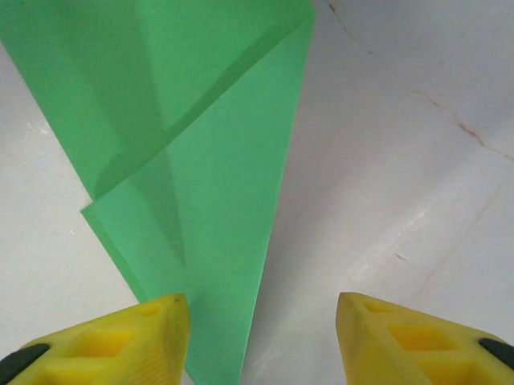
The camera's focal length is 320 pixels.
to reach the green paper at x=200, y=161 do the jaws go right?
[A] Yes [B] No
B
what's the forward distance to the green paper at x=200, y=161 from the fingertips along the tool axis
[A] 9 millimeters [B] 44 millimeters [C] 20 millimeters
B
